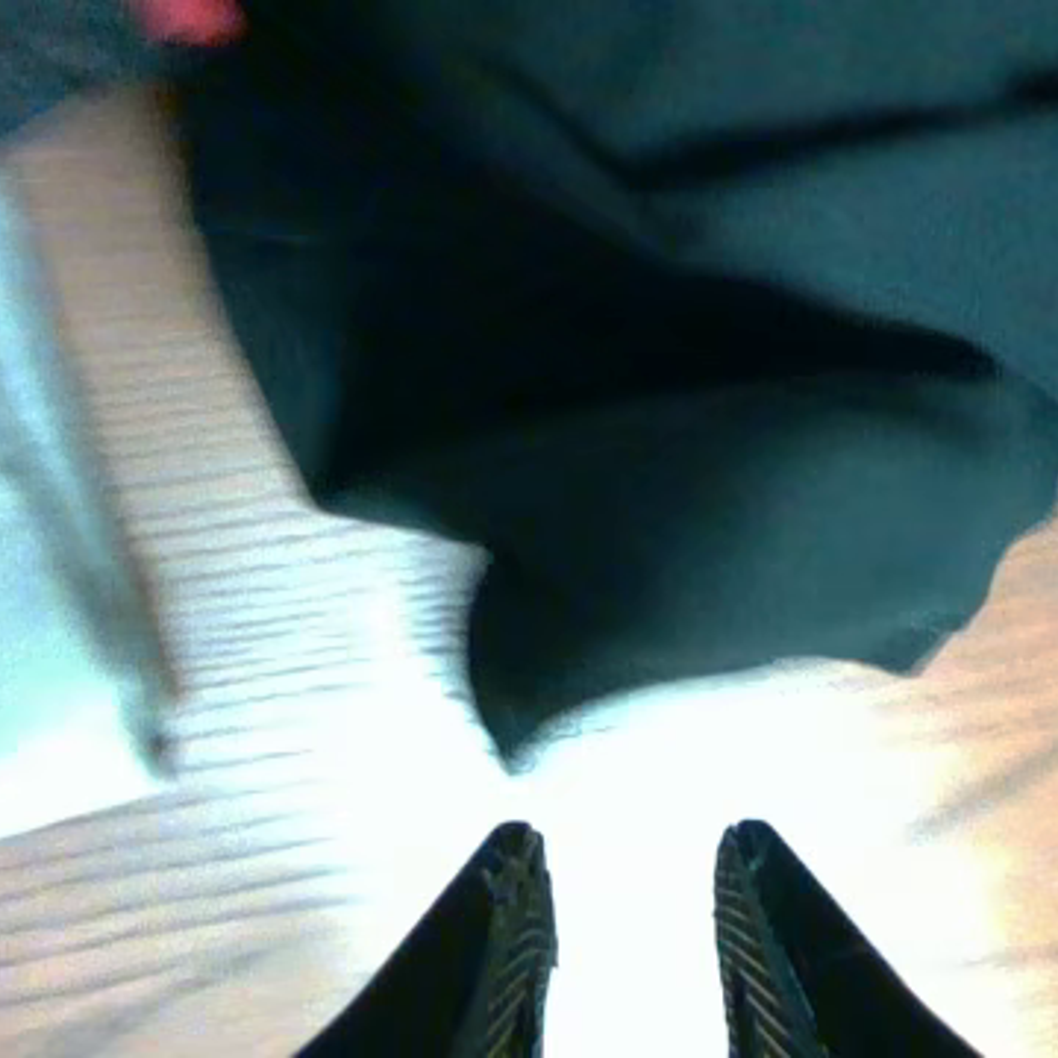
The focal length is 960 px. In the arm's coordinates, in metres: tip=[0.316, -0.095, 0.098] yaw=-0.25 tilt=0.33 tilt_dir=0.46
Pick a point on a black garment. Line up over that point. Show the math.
Black garment: pixel (709, 277)
Going straight down, the gripper lands at: (495, 572)
Offset right in the picture ≈ 0.046 m
Offset up in the picture ≈ 0.059 m
Picture right, in the arm's axes = (cos(yaw), sin(yaw)) = (cos(-0.25), sin(-0.25)) = (0.969, -0.247)
Picture up, in the arm's axes = (-sin(yaw), cos(yaw)) = (0.247, 0.969)
Move = offset right · picture right + offset up · picture up = 0.046 · (0.969, -0.247) + 0.059 · (0.247, 0.969) = (0.059, 0.046) m
Goal = tip + move = (0.316, -0.095) + (0.059, 0.046) = (0.375, -0.049) m
Length of the move = √(0.059² + 0.046²) = 0.075 m
Lined up already (within 0.02 m)? 0.075 ≥ 0.02, so no
